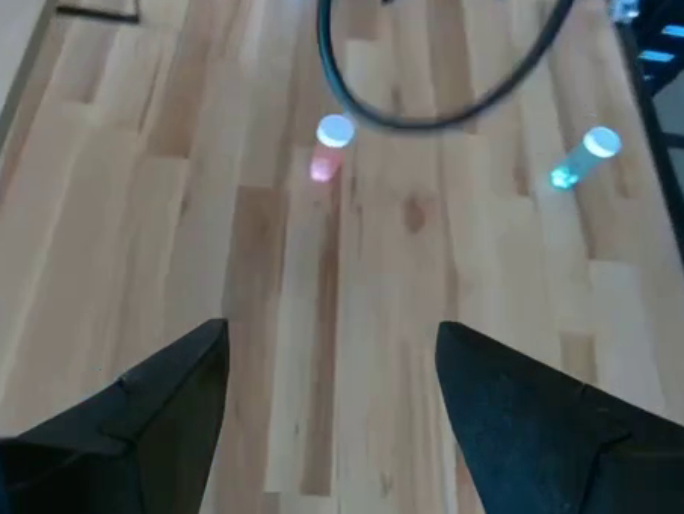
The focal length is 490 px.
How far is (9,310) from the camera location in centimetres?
32.8

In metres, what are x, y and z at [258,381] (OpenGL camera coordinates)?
(-0.061, -0.091, -0.352)

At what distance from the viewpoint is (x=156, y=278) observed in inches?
14.23

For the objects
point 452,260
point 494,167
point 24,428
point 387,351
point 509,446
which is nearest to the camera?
point 509,446

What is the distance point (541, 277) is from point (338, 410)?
21.4cm

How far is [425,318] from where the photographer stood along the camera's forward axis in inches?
15.79

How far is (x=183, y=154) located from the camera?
1.336 ft

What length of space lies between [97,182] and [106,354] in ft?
0.47

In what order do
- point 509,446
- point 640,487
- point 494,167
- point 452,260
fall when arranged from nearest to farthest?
point 640,487, point 509,446, point 452,260, point 494,167

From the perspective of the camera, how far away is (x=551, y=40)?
1.823ft

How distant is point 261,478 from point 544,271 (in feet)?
0.96

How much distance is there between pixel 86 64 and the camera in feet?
1.39

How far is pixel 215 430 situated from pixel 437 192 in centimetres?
38.5

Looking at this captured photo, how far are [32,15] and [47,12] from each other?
0.01m

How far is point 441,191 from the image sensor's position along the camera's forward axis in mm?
451

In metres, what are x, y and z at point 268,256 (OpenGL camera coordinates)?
(-0.060, 0.001, -0.390)

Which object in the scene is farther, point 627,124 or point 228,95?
point 627,124

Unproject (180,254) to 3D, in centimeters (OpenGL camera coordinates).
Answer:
(-12.7, 0.2, -37.3)

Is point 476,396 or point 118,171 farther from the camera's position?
point 118,171

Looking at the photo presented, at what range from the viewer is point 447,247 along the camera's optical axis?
0.43 metres

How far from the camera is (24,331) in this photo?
0.33 m

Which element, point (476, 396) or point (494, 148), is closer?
point (476, 396)

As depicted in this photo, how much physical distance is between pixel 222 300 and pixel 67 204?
14.6 centimetres
